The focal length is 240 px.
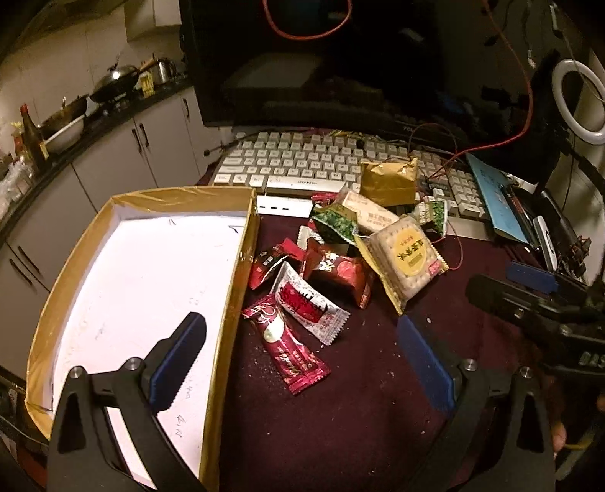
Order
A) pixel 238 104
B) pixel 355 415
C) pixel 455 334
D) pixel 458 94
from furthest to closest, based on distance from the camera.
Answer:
pixel 238 104 > pixel 458 94 > pixel 455 334 > pixel 355 415

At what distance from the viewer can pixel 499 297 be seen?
8.3cm

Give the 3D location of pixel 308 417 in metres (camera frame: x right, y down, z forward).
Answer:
(0.005, 0.126, 0.139)

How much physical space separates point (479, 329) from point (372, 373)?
0.128m

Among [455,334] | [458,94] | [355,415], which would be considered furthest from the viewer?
[458,94]

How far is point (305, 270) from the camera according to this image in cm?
20.4

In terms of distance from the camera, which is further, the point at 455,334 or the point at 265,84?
the point at 265,84

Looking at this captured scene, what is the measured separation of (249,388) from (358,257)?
14.4cm

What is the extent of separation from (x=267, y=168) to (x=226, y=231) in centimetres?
10.5

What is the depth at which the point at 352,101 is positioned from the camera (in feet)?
0.999

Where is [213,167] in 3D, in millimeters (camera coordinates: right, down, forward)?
(-146, -129, 355)

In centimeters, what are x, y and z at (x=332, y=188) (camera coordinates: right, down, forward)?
(3.7, -7.0, 28.1)

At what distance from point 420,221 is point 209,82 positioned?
37.1 centimetres

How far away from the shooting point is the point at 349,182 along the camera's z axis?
289 mm

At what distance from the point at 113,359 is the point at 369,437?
0.230 m

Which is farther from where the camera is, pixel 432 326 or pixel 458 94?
pixel 458 94

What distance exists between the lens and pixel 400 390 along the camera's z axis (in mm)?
150

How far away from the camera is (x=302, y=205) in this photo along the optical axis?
11.27 inches

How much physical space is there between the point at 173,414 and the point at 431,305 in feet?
0.815

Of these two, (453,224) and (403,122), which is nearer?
(453,224)

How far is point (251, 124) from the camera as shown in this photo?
0.358 meters

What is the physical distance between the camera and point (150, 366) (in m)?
0.062

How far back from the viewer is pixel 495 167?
1.048 feet
